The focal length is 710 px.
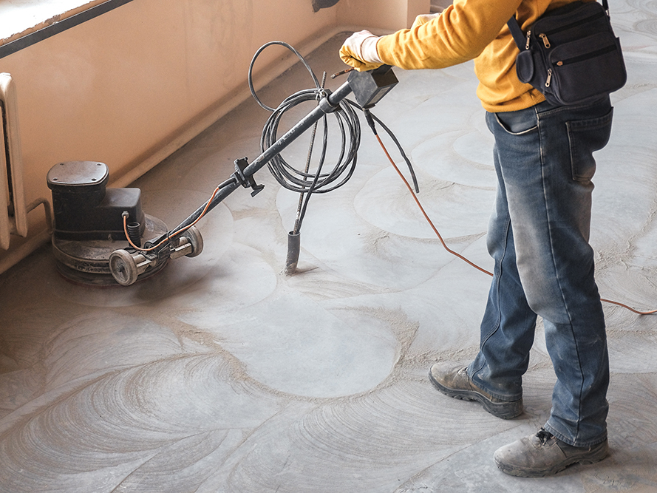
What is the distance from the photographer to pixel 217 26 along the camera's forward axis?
141 inches

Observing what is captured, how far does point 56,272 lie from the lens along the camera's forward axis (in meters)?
2.59

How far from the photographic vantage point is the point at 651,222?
286cm

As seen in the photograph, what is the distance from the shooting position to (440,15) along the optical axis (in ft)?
4.76

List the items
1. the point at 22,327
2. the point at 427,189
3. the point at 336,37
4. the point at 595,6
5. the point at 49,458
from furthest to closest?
the point at 336,37, the point at 427,189, the point at 22,327, the point at 49,458, the point at 595,6

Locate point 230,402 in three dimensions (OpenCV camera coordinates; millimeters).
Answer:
(-279, 445, 2027)

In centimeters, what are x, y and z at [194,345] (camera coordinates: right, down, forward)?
(-43, 31, 225)

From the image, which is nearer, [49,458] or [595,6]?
[595,6]

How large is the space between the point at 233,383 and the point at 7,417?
2.07 feet

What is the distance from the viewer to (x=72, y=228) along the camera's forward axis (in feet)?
8.19

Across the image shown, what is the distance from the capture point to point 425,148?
11.3 feet

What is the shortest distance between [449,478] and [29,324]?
1.43 meters

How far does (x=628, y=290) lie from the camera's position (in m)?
2.50

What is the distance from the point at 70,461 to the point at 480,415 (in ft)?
3.63

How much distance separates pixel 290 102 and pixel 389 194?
3.12 ft

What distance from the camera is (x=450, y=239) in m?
2.80

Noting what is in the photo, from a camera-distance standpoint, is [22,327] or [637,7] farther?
[637,7]

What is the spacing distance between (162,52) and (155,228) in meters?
1.01

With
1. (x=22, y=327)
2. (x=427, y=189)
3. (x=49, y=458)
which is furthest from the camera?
(x=427, y=189)

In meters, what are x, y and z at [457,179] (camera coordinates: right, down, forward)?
(0.58, -0.30, 3.20)

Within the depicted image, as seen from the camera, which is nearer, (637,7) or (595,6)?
(595,6)

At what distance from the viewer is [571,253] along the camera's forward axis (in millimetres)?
1563

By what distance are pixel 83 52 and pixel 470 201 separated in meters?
1.69
